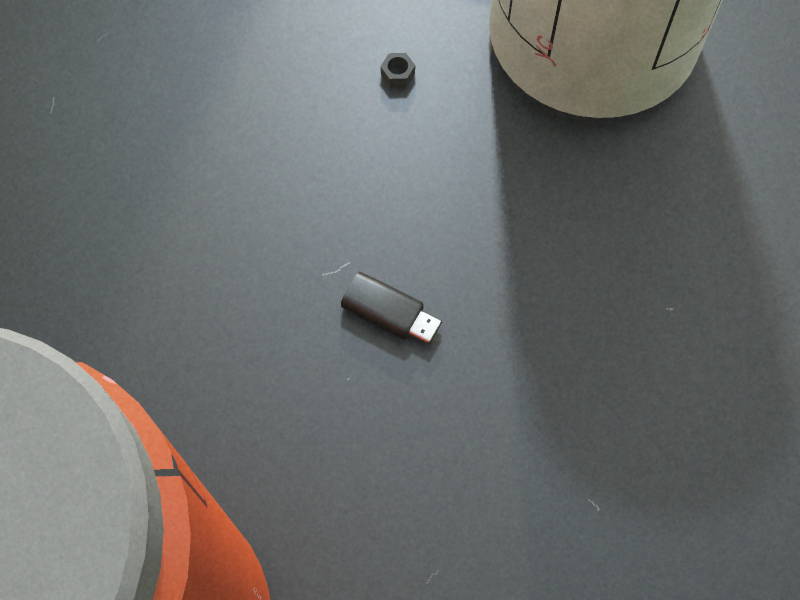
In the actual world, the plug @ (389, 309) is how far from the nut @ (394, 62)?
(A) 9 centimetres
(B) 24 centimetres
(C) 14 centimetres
A
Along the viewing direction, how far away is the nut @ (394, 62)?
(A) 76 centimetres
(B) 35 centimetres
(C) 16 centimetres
B
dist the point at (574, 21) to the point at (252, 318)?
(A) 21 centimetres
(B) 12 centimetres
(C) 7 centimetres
B
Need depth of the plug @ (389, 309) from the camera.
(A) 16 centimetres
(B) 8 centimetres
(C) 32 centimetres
C
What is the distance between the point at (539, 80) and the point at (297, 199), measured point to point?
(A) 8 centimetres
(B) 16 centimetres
A
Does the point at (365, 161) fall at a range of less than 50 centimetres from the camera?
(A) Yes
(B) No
A
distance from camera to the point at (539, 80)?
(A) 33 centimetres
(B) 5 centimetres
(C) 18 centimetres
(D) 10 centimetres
A
